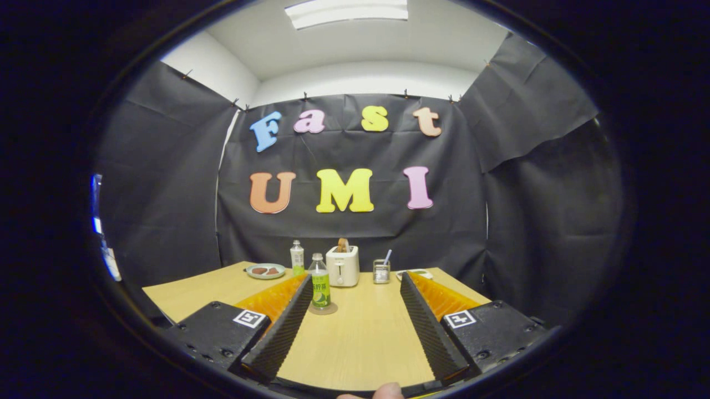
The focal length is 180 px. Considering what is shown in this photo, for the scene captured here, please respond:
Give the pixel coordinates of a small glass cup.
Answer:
(381, 271)

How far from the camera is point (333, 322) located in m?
0.38

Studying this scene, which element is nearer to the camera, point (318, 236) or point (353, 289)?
point (353, 289)

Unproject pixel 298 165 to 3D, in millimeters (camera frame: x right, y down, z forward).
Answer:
(-396, -273, 1074)

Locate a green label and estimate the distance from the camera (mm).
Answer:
(320, 286), 471 mm

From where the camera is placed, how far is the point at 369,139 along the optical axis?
107.6 cm

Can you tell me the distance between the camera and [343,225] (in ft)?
3.32

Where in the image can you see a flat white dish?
(427, 274)

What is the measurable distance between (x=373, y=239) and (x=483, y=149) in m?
0.94

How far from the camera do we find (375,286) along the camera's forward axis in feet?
2.16

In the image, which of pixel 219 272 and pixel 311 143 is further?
pixel 311 143

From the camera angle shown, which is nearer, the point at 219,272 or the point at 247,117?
the point at 219,272

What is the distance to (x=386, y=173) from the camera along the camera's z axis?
41.72 inches

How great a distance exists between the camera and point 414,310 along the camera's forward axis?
10.0 cm

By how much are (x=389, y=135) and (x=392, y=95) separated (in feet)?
1.45

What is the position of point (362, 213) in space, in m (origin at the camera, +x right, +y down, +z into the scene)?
(0.014, 0.069, 1.028)

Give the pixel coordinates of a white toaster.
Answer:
(342, 266)

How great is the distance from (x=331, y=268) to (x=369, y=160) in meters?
0.74

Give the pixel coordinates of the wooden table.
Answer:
(355,338)

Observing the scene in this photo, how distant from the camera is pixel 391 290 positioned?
0.61 meters

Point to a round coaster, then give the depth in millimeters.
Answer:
(325, 311), 444 millimeters

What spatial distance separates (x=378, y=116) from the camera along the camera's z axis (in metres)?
1.10

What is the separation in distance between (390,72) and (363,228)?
1.69 metres
